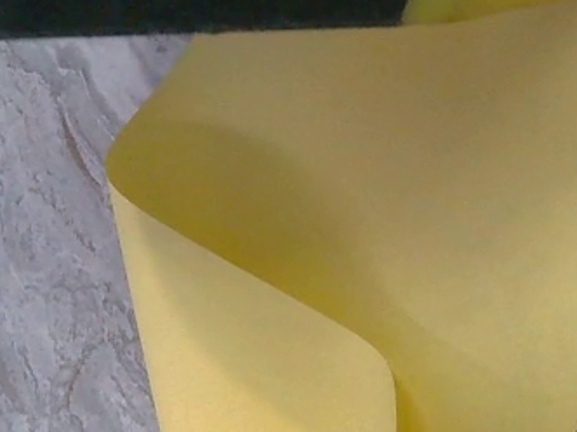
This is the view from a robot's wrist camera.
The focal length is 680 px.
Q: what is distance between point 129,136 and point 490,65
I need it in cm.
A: 8.4 cm
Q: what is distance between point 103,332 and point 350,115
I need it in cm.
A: 7.7 cm
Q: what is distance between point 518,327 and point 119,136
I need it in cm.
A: 10.0 cm
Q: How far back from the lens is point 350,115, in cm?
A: 11.4 cm
